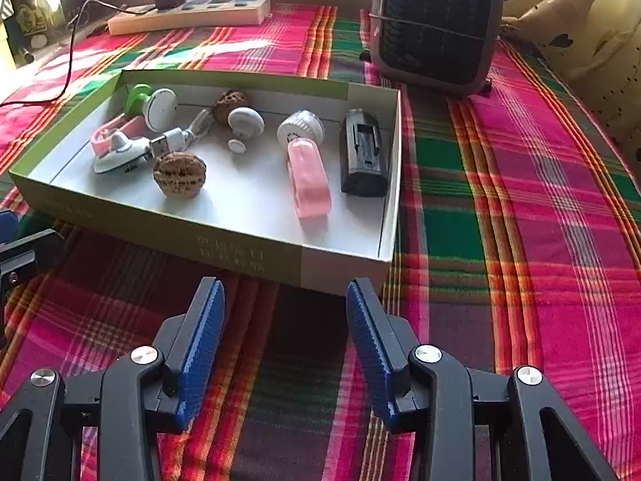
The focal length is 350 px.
* **depth of the walnut at (177, 172):** 198mm
* **the pink clip at (305, 164) width (real):** 20mm
* **est. distance the pink clip at (305, 164) to the walnut at (177, 172):** 74mm
